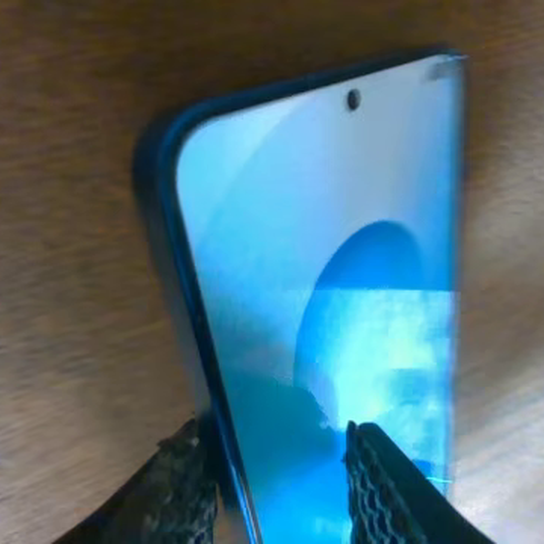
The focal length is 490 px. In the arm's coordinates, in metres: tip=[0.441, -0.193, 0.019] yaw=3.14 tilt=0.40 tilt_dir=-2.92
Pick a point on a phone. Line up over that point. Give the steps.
Phone: at (296, 176)
Where the gripper would land: (256, 393)
Offset right in the picture ≈ 0.009 m
Offset up in the picture ≈ 0.049 m
Picture right, in the arm's axes = (cos(yaw), sin(yaw)) = (cos(3.14), sin(3.14)) = (-1.000, 0.002)
Picture up, in the arm's axes = (-sin(yaw), cos(yaw)) = (-0.002, -1.000)
Move = offset right × picture right + offset up × picture up = 0.009 × (-1.000, 0.002) + 0.049 × (-0.002, -1.000) = (-0.009, -0.049) m
Target = tip + move = (0.441, -0.193) + (-0.009, -0.049) = (0.432, -0.242) m
Distance to move = √((-0.009)² + (-0.049)²) = 0.050 m
Lined up to begin with (within 0.02 m)? 0.050 ≥ 0.02, so no
